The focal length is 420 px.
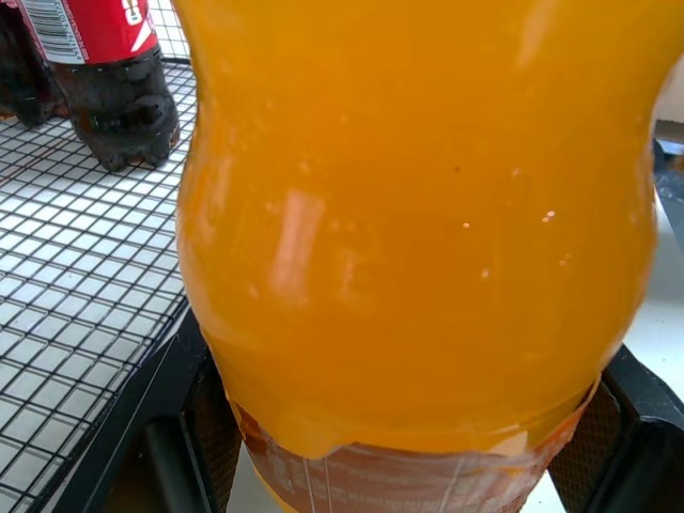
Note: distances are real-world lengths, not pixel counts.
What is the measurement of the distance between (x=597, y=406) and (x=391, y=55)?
2.36 inches

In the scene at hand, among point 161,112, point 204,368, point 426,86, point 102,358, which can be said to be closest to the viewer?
point 426,86

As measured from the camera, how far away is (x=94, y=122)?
23.9cm

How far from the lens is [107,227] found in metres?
0.232

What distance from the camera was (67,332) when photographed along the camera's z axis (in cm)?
18.2

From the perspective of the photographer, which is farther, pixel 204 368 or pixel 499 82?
pixel 204 368

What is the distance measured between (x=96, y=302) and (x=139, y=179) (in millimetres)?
101

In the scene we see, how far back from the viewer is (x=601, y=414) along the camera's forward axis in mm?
64

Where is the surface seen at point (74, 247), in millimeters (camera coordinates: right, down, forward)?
(-141, -6, 219)

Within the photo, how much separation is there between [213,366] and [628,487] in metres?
0.065

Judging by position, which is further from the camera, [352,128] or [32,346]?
[32,346]

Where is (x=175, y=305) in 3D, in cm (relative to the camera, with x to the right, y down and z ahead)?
(-7.7, 2.2, 19.5)

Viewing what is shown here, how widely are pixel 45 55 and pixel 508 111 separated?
0.835ft

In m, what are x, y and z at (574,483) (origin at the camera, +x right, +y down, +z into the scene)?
(0.039, 0.038, 0.070)

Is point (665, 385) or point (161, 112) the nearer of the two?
point (665, 385)

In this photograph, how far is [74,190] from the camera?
25.4cm

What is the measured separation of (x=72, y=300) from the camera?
0.639 feet

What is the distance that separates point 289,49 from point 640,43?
0.121ft

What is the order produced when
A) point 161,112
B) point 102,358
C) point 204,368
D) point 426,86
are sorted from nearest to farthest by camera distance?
point 426,86, point 204,368, point 102,358, point 161,112

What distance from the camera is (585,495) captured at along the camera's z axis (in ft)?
0.220

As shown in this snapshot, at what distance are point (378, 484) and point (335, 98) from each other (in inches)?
1.95

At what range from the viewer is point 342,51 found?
4.2cm

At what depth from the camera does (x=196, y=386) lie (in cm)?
6.1
